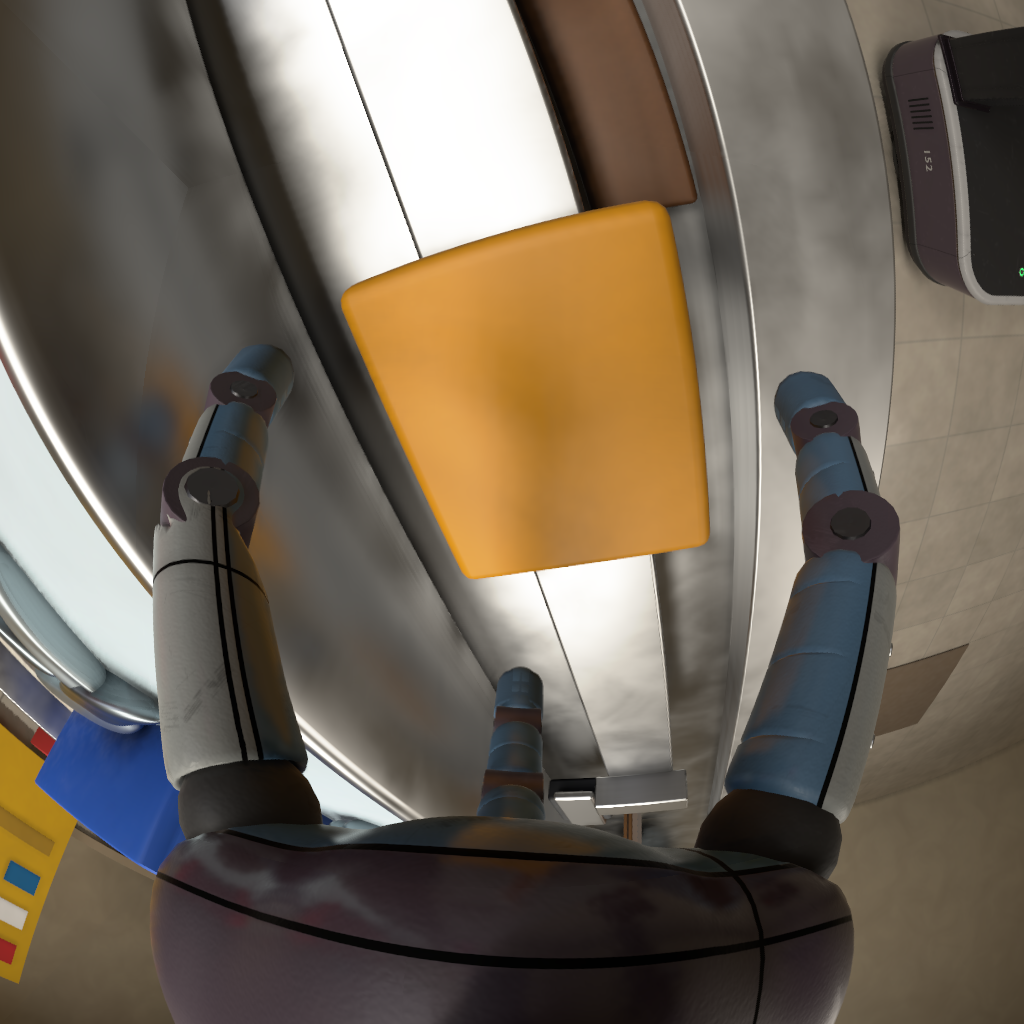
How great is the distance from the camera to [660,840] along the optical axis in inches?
23.72

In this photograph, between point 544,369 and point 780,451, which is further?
point 780,451

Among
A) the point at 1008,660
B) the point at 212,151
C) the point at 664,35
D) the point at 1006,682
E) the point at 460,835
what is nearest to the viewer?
the point at 460,835

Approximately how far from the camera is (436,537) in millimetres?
258

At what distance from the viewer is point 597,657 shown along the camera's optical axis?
227mm

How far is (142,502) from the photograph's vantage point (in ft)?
0.339

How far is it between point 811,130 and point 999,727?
456.8 centimetres

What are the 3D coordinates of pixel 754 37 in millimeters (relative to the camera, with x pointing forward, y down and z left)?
(76, -137, -70)

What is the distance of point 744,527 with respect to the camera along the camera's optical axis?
20.3 cm

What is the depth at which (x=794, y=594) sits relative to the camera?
66 mm

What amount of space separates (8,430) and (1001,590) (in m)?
2.678

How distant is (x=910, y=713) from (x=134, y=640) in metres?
3.118

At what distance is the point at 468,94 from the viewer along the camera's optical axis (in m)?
0.094

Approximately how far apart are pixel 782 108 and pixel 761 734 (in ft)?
0.520

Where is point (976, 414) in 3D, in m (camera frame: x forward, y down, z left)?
(0.898, -0.282, -1.341)

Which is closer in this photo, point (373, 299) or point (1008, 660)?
point (373, 299)

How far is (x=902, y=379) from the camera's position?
2.966ft

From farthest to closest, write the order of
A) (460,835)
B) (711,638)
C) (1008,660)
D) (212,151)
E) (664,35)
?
(1008,660)
(711,638)
(212,151)
(664,35)
(460,835)

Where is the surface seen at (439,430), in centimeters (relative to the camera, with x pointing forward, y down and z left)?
(13.6, -2.4, 2.1)

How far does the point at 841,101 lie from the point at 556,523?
0.169 m

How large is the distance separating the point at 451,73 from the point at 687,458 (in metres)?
0.129

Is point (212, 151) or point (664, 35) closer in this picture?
point (664, 35)

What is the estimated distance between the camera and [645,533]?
150 millimetres
